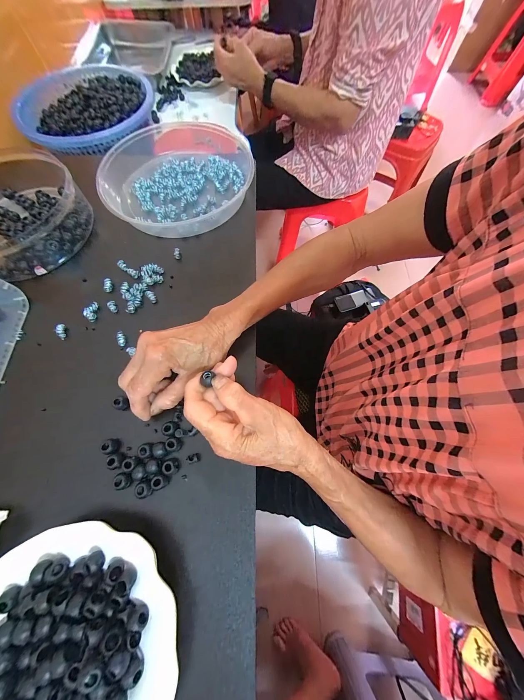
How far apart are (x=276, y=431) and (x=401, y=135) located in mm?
1287

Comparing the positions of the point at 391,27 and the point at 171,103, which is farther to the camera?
the point at 171,103

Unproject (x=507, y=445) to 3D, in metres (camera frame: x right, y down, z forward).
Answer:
(0.147, 0.057, 0.139)

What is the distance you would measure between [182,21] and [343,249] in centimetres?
119.0

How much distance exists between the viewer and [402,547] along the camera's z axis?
22.9cm

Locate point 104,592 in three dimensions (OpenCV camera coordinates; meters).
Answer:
(-0.129, 0.198, 0.190)

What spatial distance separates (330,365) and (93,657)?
0.37 metres

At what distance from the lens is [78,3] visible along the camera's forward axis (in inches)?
31.34

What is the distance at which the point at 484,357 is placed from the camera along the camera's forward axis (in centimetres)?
15.4

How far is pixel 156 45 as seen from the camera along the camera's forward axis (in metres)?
0.80

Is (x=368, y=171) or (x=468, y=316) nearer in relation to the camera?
(x=468, y=316)

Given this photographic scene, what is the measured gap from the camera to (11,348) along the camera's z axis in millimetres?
288

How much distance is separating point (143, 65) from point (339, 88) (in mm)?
874

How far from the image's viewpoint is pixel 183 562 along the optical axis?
0.21 meters

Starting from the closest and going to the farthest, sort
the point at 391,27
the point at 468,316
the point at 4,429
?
the point at 468,316 → the point at 4,429 → the point at 391,27

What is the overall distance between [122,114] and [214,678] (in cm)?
85.4

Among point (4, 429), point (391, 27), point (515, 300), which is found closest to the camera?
point (515, 300)

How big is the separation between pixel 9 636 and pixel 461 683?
0.80 m

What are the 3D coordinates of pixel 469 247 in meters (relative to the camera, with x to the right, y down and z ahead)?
(0.181, -0.089, 0.202)

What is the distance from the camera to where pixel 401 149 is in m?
0.95

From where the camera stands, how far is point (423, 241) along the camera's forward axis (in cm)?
25.0

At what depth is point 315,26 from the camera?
52.1 cm

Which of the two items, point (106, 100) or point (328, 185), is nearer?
point (106, 100)
